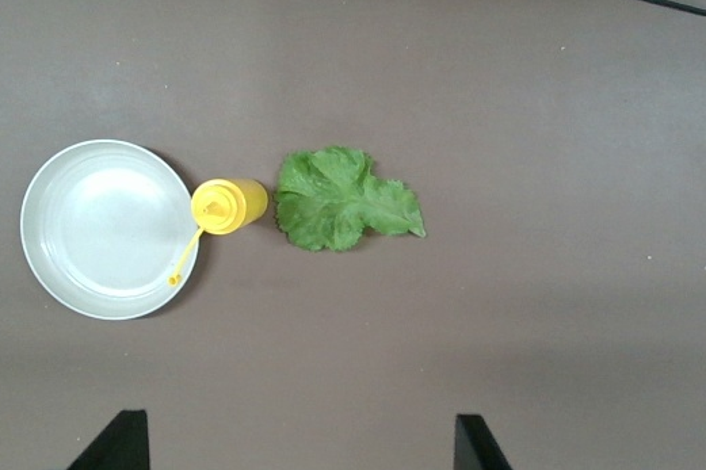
How far does the green lettuce leaf sit to either side of the jaws? I need it in mm.
3 millimetres to the right
How far should the end effector advance along its axis to be level with the green lettuce leaf?
(A) 744 millimetres
(B) 220 millimetres
(C) 405 millimetres
(D) 1368 millimetres
(C) 405 millimetres
